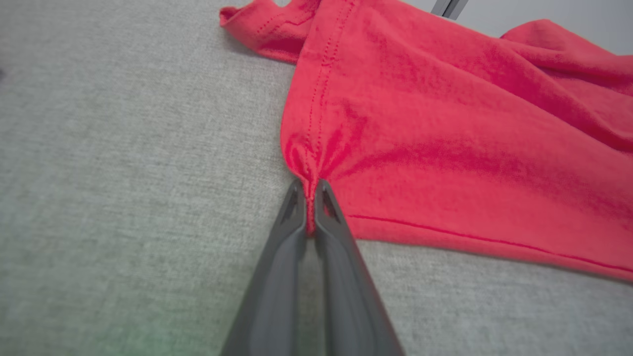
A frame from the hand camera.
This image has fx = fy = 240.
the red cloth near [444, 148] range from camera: 5 inches
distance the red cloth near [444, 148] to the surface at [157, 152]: 5 inches
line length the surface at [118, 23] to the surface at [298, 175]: 6 inches
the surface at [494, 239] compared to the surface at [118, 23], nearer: the surface at [494, 239]
